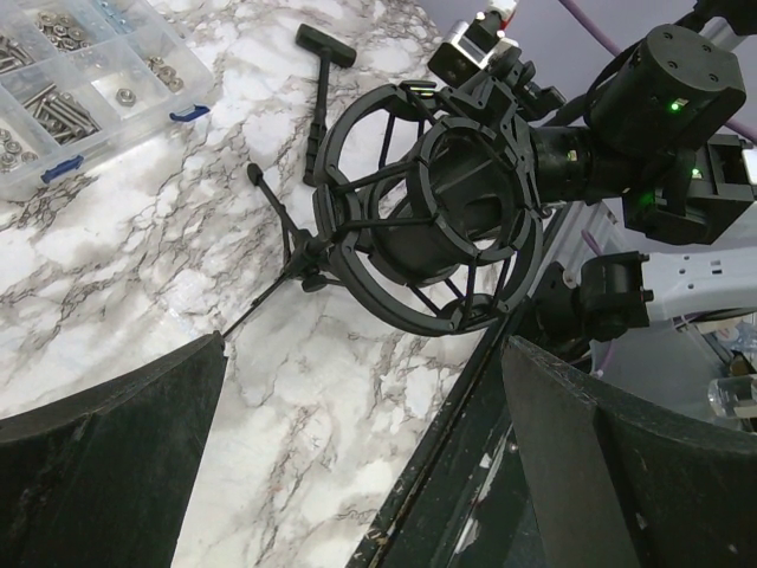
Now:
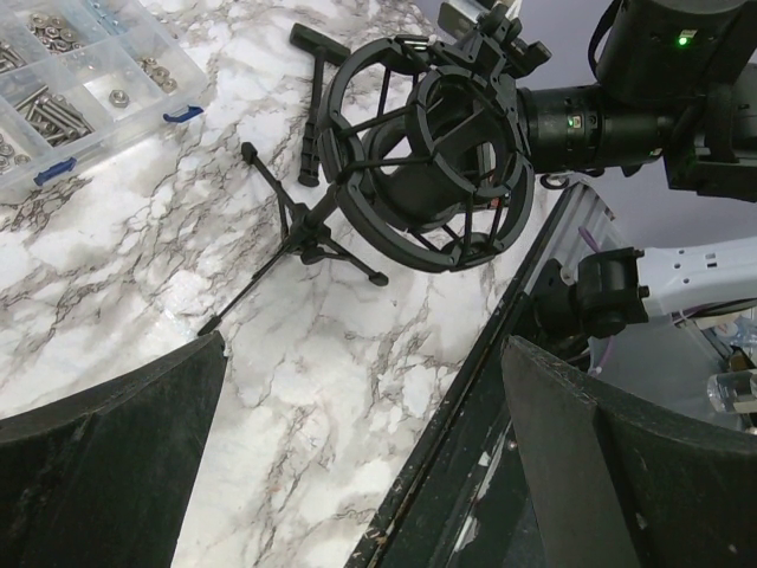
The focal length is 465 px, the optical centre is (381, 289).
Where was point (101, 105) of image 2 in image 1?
[108, 104]
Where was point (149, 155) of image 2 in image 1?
[155, 154]
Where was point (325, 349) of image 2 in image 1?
[328, 349]
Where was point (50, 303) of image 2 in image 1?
[55, 300]
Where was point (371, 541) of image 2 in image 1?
[373, 542]
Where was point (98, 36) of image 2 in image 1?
[106, 34]
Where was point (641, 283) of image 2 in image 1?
[645, 287]
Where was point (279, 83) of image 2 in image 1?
[285, 83]
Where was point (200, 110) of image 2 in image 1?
[206, 110]
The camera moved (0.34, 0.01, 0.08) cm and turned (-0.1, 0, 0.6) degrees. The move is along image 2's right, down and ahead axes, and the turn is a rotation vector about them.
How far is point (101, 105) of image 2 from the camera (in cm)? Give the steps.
Match in image 1: (108, 104)
Lens distortion: small
With the camera's turn undone = (108, 104) rotated by (0.1, 0, -0.6) degrees = (106, 106)
Disparity in x = 106 − 101 = 5 px, too small to triangulate
Depth by eye ≈ 38.5 cm
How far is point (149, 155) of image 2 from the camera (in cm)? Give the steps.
Match in image 1: (155, 154)
Lens distortion: small
With the camera's turn undone = (155, 154) rotated by (0.1, 0, -0.6) degrees = (153, 155)
Disparity in x = 153 − 149 = 4 px, too small to triangulate
Depth by eye ≈ 40.8 cm
